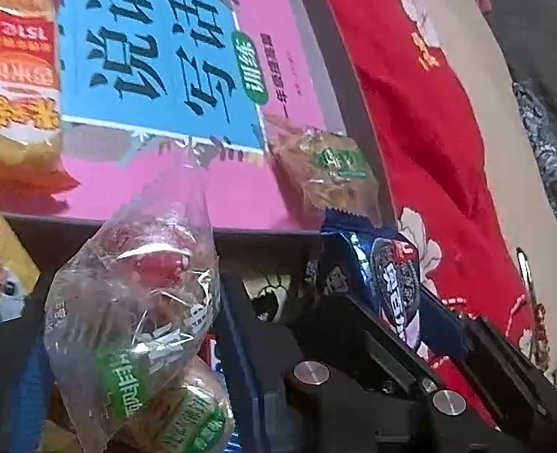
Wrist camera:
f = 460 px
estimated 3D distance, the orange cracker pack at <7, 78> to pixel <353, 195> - 6.7 inches
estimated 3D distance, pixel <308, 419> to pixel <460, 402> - 1.2 inches
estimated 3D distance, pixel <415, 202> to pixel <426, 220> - 0.6 inches
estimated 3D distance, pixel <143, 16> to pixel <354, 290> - 6.6 inches
